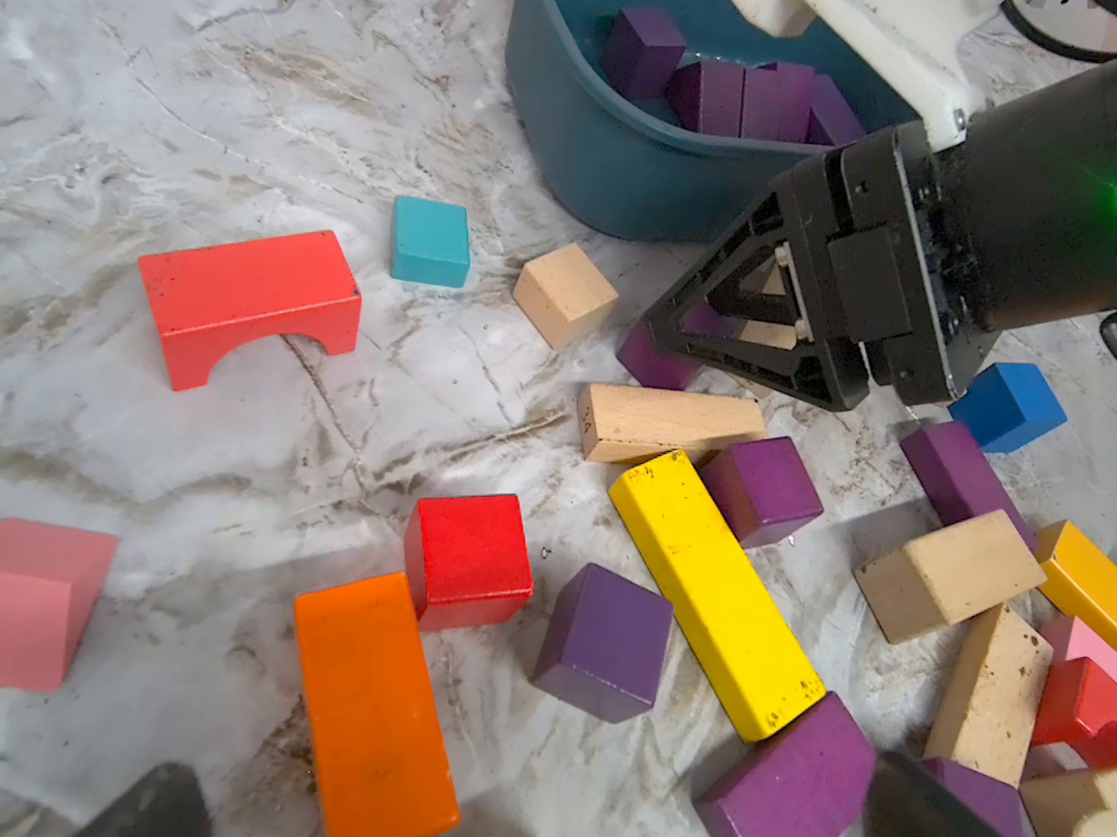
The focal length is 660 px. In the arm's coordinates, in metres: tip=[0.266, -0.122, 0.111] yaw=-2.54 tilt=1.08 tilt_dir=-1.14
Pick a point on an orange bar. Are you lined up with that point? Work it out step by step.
Orange bar: at (386, 789)
Spot straight below the gripper: (446, 818)
Gap right in the picture ≈ -0.014 m
Gap up in the picture ≈ 0.006 m
Picture right, in the arm's axes = (cos(yaw), sin(yaw)) = (cos(-2.54), sin(-2.54)) = (-0.824, -0.566)
Picture up, in the arm's axes = (-sin(yaw), cos(yaw)) = (0.566, -0.824)
Move = gap right × picture right + gap up × picture up = -0.014 × (-0.824, -0.566) + 0.006 × (0.566, -0.824) = (0.015, 0.003) m
Goal = tip + move = (0.266, -0.122) + (0.015, 0.003) = (0.281, -0.119) m
Distance to move = √(0.015² + 0.003²) = 0.015 m
Lined up (within 0.02 m)? 0.015 < 0.02, so yes
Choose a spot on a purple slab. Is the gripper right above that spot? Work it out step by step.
Purple slab: at (779, 809)
Spot straight below the gripper: (446, 818)
Gap right in the picture ≈ 0.100 m
Gap up in the picture ≈ 0.005 m
Picture right, in the arm's axes = (cos(yaw), sin(yaw)) = (cos(-2.54), sin(-2.54)) = (-0.824, -0.566)
Picture up, in the arm's axes = (-sin(yaw), cos(yaw)) = (0.566, -0.824)
Move = gap right × picture right + gap up × picture up = 0.100 × (-0.824, -0.566) + 0.005 × (0.566, -0.824) = (-0.080, -0.061) m
Goal = tip + move = (0.266, -0.122) + (-0.080, -0.061) = (0.186, -0.183) m
Distance to move = √((-0.080)² + (-0.061)²) = 0.101 m
Lined up (within 0.02 m)? 0.101 ≥ 0.02, so no
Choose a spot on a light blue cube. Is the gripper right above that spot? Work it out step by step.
Light blue cube: at (432, 228)
Spot straight below the gripper: (446, 818)
Gap right in the picture ≈ -0.017 m
Gap up in the picture ≈ 0.182 m
Picture right, in the arm's axes = (cos(yaw), sin(yaw)) = (cos(-2.54), sin(-2.54)) = (-0.824, -0.566)
Picture up, in the arm's axes = (-sin(yaw), cos(yaw)) = (0.566, -0.824)
Move = gap right × picture right + gap up × picture up = -0.017 × (-0.824, -0.566) + 0.182 × (0.566, -0.824) = (0.117, -0.140) m
Goal = tip + move = (0.266, -0.122) + (0.117, -0.140) = (0.383, -0.262) m
Distance to move = √(0.117² + (-0.140)²) = 0.182 m
Lined up (within 0.02 m)? 0.182 ≥ 0.02, so no
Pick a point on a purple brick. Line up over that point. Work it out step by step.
Purple brick: at (759, 485)
Spot straight below the gripper: (446, 818)
Gap right in the picture ≈ 0.100 m
Gap up in the picture ≈ 0.093 m
Picture right, in the arm's axes = (cos(yaw), sin(yaw)) = (cos(-2.54), sin(-2.54)) = (-0.824, -0.566)
Picture up, in the arm's axes = (-sin(yaw), cos(yaw)) = (0.566, -0.824)
Move = gap right × picture right + gap up × picture up = 0.100 × (-0.824, -0.566) + 0.093 × (0.566, -0.824) = (-0.030, -0.133) m
Goal = tip + move = (0.266, -0.122) + (-0.030, -0.133) = (0.236, -0.255) m
Distance to move = √((-0.030)² + (-0.133)²) = 0.136 m
Lined up before the move (within 0.02 m)? 0.136 ≥ 0.02, so no
